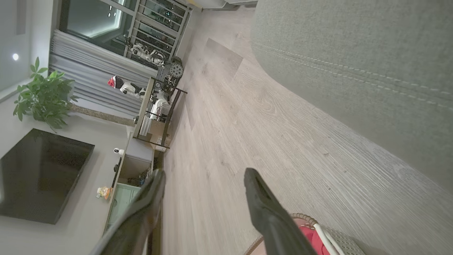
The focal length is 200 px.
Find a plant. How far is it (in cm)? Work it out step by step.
Location: (45, 99)
Edge pixels: (22, 84), (68, 112)
Span in pixels = sqrt((68 - 22)^2 + (112 - 84)^2) = 54 px
Real span ≈ 87.5 cm
Depth = focal length * real span / span in pixels = 200 * 87.5 / 54 = 324.1 cm
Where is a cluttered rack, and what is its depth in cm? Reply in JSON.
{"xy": [159, 103], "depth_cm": 325.7}
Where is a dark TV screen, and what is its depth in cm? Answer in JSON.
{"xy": [29, 175], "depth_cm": 208.2}
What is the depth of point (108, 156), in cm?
274.1
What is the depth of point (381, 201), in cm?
41.7
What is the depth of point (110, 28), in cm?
360.4
